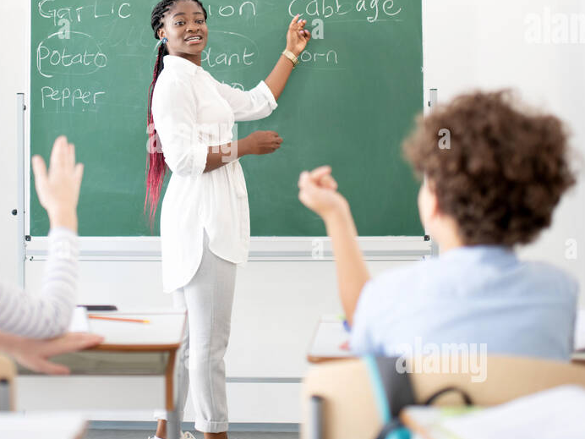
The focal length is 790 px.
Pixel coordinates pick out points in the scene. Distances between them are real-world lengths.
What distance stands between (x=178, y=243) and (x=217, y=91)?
646 mm

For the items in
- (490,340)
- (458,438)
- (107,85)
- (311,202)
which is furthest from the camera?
(107,85)

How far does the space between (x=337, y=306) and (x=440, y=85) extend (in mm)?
1132

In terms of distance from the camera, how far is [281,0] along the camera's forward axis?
11.6ft

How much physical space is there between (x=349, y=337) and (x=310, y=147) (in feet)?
6.00

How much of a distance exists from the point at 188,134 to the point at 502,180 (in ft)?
4.96

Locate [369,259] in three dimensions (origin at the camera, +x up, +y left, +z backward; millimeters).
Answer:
(-177, -343, -3648)

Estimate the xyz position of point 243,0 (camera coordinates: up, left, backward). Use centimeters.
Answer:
(100, 22, -353)

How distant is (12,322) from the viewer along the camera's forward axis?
1.47 m

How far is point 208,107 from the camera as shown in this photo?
2890mm

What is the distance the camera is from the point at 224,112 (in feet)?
9.59

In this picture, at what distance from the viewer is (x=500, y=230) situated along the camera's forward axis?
1468mm

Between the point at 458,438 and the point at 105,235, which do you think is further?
the point at 105,235

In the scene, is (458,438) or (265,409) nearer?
(458,438)

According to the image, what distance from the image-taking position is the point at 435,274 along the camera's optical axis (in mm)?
1398

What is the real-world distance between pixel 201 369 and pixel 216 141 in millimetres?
825

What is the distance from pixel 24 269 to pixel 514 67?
2.44 meters

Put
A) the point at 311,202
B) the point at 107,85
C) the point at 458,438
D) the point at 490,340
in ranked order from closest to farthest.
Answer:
the point at 458,438, the point at 490,340, the point at 311,202, the point at 107,85

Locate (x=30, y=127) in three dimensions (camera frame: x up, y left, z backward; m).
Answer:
(0.42, 1.20, -3.48)

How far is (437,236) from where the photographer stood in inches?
61.0

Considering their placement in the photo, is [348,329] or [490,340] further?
[348,329]

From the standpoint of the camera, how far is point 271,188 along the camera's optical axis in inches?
140

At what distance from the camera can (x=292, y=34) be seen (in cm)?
350
